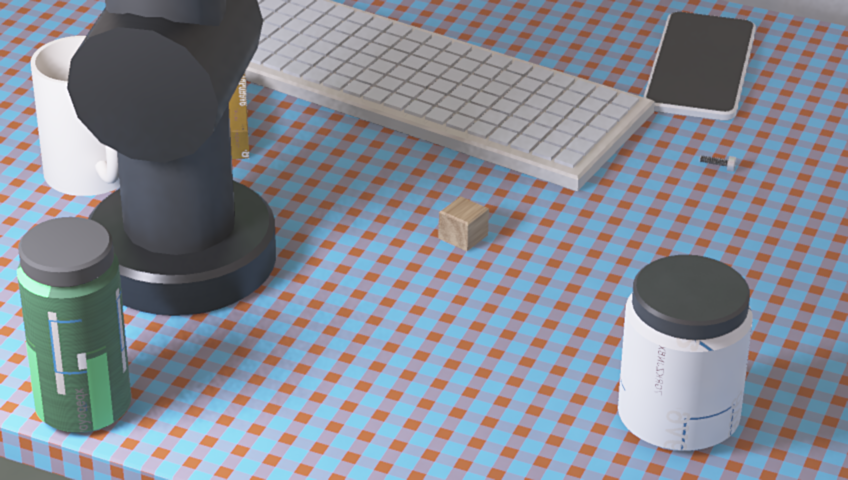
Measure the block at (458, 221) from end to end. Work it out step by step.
Physical size ~ 4.0 cm
Edge pixels: (439, 212), (487, 234)
Size in pixels = sqrt((487 - 439)**2 + (234 - 212)**2) = 53 px
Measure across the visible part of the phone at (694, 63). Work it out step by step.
Physical size ~ 7.4 cm
Edge pixels: (656, 55), (744, 75)
Size in pixels = sqrt((744 - 656)**2 + (75 - 55)**2) = 90 px
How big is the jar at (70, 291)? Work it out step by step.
Physical size ~ 14.1 cm
Edge pixels: (61, 217), (88, 431)
Size in pixels = sqrt((88 - 61)**2 + (431 - 217)**2) = 216 px
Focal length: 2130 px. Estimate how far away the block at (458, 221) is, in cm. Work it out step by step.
Depth = focal length * physical size / size in pixels = 2130 * 4.0 / 53 = 160.8 cm
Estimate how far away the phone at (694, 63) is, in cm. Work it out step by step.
Depth = focal length * physical size / size in pixels = 2130 * 7.4 / 90 = 175.1 cm
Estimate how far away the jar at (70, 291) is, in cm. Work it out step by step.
Depth = focal length * physical size / size in pixels = 2130 * 14.1 / 216 = 139.0 cm
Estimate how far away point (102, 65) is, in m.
1.371
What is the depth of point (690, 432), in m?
1.345
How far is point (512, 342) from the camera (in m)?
1.451
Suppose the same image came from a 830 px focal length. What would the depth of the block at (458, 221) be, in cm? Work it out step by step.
Depth = focal length * physical size / size in pixels = 830 * 4.0 / 53 = 62.6 cm
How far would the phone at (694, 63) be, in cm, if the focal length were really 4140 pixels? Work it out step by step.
Depth = focal length * physical size / size in pixels = 4140 * 7.4 / 90 = 340.4 cm
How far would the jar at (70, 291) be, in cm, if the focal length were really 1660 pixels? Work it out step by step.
Depth = focal length * physical size / size in pixels = 1660 * 14.1 / 216 = 108.4 cm
